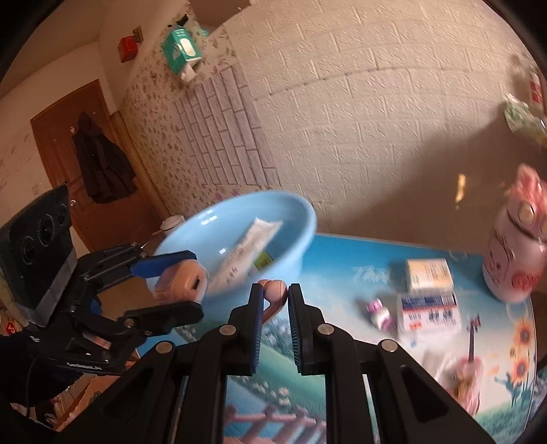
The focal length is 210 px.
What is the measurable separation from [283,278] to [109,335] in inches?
7.29

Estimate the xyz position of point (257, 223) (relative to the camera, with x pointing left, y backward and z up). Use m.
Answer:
(0.029, -0.360, 0.020)

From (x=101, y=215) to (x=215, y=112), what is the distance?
165.5 centimetres

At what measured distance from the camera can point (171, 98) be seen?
945mm

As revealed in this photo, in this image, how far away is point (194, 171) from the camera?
4.227 ft

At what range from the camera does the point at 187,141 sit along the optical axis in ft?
3.67

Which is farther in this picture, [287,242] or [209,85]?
[209,85]

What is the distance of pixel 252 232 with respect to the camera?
1.126ft

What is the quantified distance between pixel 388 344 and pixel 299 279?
239mm

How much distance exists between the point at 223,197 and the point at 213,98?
0.62 m

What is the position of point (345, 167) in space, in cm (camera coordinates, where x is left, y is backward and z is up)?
(-25.4, -68.6, 23.9)

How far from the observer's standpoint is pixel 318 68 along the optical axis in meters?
0.50

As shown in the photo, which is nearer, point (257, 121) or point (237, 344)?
point (237, 344)

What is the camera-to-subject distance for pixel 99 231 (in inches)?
61.56

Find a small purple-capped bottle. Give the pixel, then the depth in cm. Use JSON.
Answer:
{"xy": [379, 311], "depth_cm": 20.0}

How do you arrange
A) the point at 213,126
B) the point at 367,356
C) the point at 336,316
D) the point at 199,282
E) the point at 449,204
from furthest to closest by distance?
the point at 213,126, the point at 449,204, the point at 336,316, the point at 199,282, the point at 367,356

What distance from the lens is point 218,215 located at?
0.39m

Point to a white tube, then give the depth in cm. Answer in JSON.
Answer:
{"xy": [245, 249], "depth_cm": 29.3}

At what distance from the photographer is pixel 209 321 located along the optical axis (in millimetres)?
279
